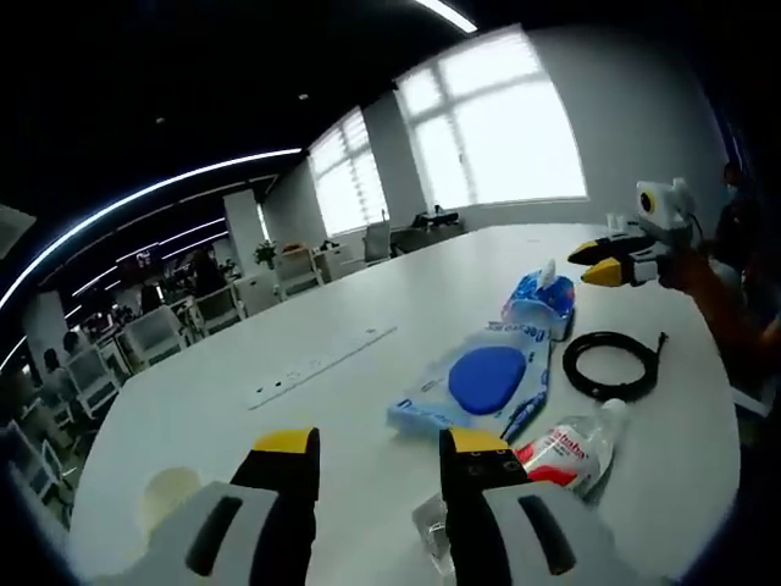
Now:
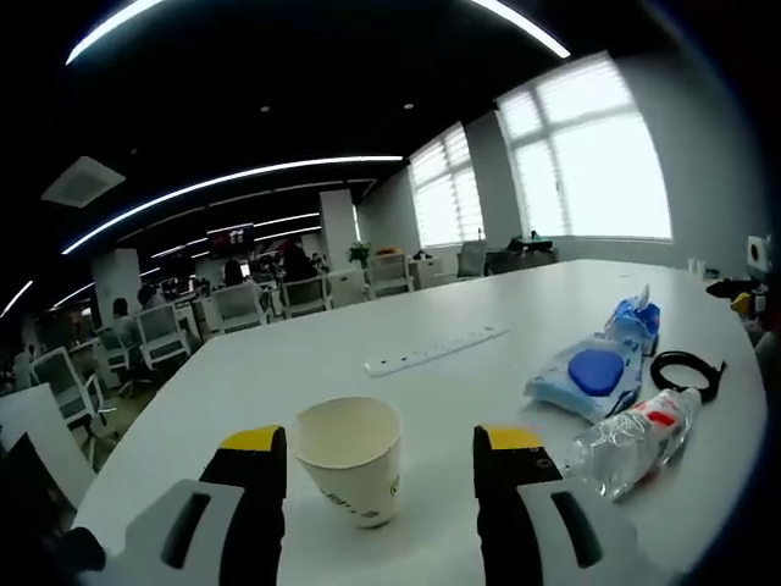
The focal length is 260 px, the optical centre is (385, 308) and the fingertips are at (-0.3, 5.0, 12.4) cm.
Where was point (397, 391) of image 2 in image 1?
[270, 423]
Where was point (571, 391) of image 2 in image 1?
[448, 415]
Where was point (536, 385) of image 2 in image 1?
[399, 414]
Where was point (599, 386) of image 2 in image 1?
[487, 402]
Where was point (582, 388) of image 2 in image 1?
[465, 408]
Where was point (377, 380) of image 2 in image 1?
[252, 412]
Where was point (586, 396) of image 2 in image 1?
[470, 418]
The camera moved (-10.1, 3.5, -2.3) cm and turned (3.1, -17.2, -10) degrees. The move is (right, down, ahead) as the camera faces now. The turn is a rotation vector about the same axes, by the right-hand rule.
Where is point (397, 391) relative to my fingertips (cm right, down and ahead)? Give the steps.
Match in image 1: (270, 423)
Lens distortion: too large to triangulate
Estimated depth ~ 33.5 cm
Right of the camera ~ 1.6 cm
Down from the camera ~ 11.0 cm
From the fingertips = (right, down, depth) - fingertips = (1.6, 11.0, 33.5) - (-0.3, 5.0, 12.4) = (1.9, 6.0, 21.1) cm
Would the fingertips close on that exact spot? no
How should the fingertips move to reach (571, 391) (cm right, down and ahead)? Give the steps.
Match in image 1: (448, 415)
Lens distortion: too large to triangulate
Estimated depth ~ 21.2 cm
Right of the camera ~ 19.7 cm
Down from the camera ~ 8.7 cm
From the fingertips = (right, down, depth) - fingertips = (19.7, 8.7, 21.2) - (-0.3, 5.0, 12.4) = (20.0, 3.7, 8.8) cm
Would the fingertips close on that exact spot? no
